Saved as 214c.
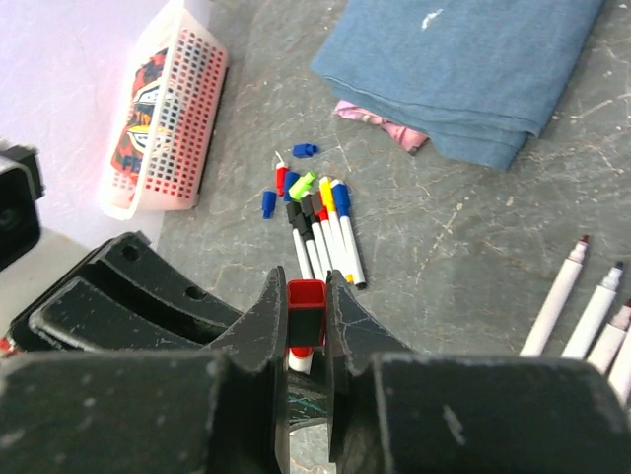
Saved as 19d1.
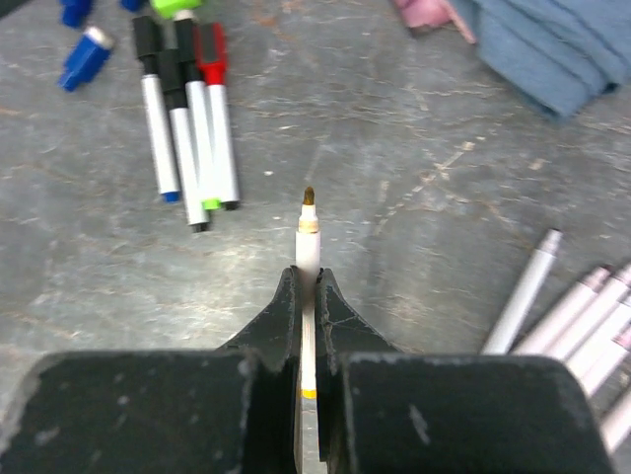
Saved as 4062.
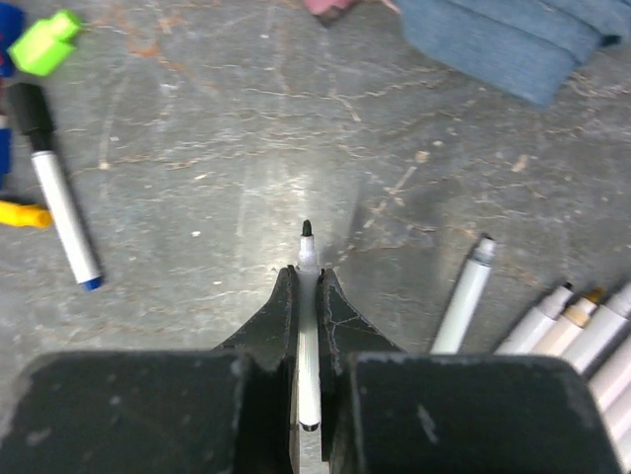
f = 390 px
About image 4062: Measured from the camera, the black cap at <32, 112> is 186 mm away.
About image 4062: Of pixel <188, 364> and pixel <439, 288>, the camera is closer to pixel <188, 364>.
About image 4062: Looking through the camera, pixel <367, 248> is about 166 mm away.
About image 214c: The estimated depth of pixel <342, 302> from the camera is 107 mm.
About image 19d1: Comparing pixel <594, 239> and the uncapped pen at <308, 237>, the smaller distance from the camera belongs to the uncapped pen at <308, 237>.
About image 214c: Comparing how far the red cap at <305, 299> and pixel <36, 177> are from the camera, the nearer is the red cap at <305, 299>.
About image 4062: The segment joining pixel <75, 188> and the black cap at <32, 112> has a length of 40 mm.
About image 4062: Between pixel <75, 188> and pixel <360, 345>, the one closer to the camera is pixel <360, 345>.
